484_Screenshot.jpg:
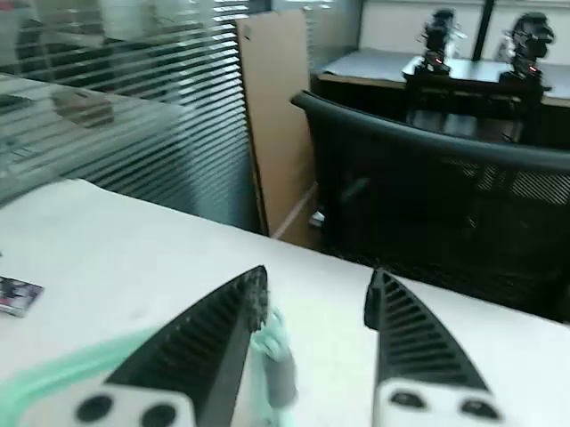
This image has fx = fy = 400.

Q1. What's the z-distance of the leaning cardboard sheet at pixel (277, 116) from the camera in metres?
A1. 1.216 m

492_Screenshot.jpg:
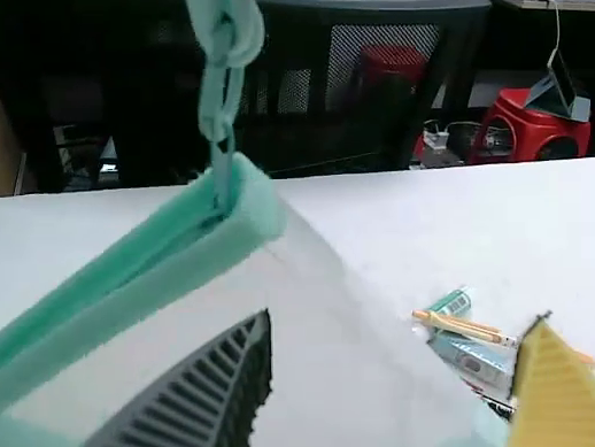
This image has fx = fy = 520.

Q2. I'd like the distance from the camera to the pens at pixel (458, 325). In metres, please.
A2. 0.398 m

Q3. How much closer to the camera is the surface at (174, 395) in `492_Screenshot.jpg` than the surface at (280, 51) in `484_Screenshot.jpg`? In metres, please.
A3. 1.088 m

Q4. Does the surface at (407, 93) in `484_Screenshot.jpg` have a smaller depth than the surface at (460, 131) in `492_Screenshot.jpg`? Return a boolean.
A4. true

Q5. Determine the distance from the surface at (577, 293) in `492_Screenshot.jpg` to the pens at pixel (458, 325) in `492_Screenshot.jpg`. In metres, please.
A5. 0.132 m

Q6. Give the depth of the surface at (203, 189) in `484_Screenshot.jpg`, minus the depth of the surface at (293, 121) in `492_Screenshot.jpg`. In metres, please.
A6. 0.460 m

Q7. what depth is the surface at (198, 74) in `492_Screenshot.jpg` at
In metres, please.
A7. 0.591 m

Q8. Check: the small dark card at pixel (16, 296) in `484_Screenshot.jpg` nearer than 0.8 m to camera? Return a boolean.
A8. true

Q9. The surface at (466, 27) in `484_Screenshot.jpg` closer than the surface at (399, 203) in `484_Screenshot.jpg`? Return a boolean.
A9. false

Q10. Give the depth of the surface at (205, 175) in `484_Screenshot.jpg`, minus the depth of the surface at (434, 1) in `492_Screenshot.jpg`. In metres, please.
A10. 0.543 m

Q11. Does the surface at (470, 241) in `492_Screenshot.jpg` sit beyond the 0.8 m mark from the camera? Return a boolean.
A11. false

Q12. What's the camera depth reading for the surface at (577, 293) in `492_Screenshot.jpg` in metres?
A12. 0.450 m

